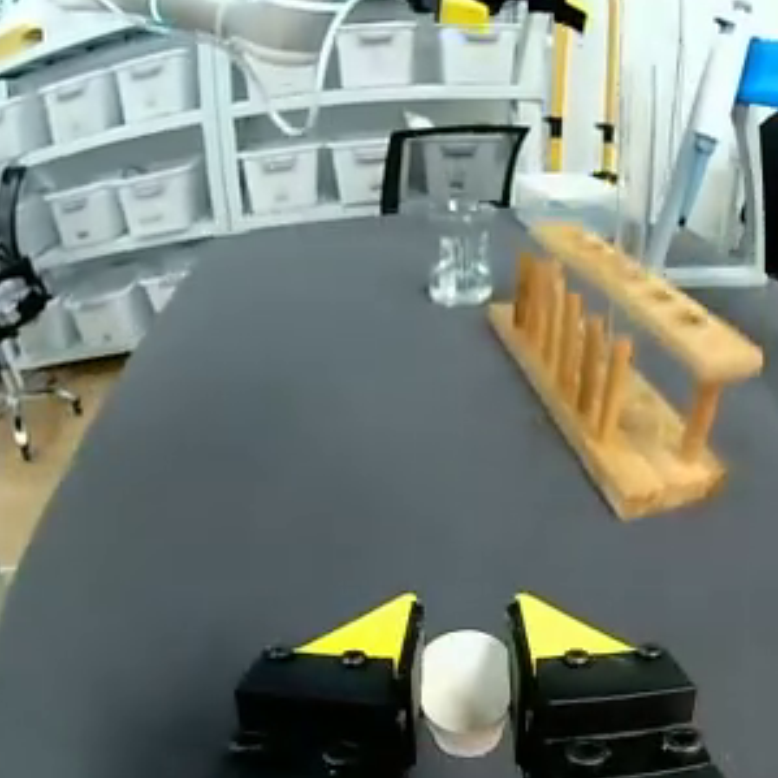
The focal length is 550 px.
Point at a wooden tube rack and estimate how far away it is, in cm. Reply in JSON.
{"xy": [646, 456], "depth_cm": 28.4}
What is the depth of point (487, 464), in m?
0.302
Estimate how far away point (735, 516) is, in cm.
26.0
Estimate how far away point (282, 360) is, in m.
0.404
